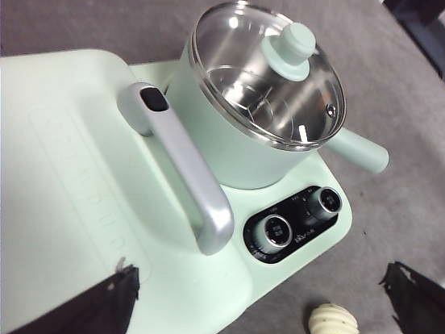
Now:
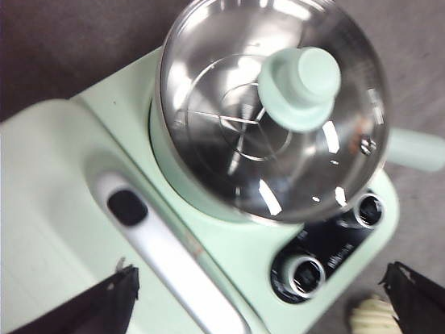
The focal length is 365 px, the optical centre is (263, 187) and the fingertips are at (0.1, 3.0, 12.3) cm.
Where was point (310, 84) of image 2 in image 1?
[299, 37]
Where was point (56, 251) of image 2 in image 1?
[80, 134]
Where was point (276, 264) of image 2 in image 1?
[249, 224]
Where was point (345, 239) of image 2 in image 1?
[308, 225]
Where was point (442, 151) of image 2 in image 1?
[381, 154]
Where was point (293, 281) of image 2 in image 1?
[264, 232]
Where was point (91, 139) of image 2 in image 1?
[126, 78]
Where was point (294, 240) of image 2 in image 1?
[266, 210]
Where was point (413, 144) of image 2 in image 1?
[359, 143]
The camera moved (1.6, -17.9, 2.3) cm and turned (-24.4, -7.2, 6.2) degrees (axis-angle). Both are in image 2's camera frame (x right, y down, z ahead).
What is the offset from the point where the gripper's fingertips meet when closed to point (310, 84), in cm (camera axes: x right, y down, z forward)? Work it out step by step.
In image 1: (299, 37)
Lens distortion: small
With the camera's turn undone = (299, 37) rotated by (24.4, 7.2, -6.2) degrees = (335, -216)
Disparity in y = -216 - 84 = -300 px
Pixels from centre = -216 - 187 = -403 px
Depth = (focal length * move down - pixels from centre * move ahead) / disparity = (365 * (-17.9) - (-403) * 2.3) / (-300) = (-6533.5 - (-926.9)) / (-300) = -5606.6 / (-300) = 18.7 cm
Right of the camera = (x - centre x) * depth / focal length = (310 - 263) * 18.7 / 365 = 2.4 cm
Down from the camera = (y - centre y) * depth / focal length = (84 - 187) * 18.7 / 365 = -5.3 cm
From the fingertips = (right, down, depth) - fingertips = (2.4, -5.3, 18.7) - (0.1, 3.0, 12.3) = (2.3, -8.3, 6.4) cm
Between the fingers? no
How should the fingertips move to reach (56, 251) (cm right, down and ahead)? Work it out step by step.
In image 1: (80, 134)
Lens distortion: small
With the camera's turn undone = (80, 134) rotated by (24.4, 7.2, -6.2) degrees = (98, -16)
Disparity in y = -16 - 251 = -267 px
Pixels from centre = -16 - 187 = -203 px
Depth = (focal length * move down - pixels from centre * move ahead) / disparity = (365 * (-17.9) - (-203) * 2.3) / (-267) = (-6533.5 - (-466.9)) / (-267) = -6066.6 / (-267) = 22.7 cm
Right of the camera = (x - centre x) * depth / focal length = (56 - 263) * 22.7 / 365 = -12.9 cm
Down from the camera = (y - centre y) * depth / focal length = (251 - 187) * 22.7 / 365 = 4.0 cm
From the fingertips = (right, down, depth) - fingertips = (-12.9, 4.0, 22.7) - (0.1, 3.0, 12.3) = (-13.0, 1.0, 10.4) cm
Between the fingers? no
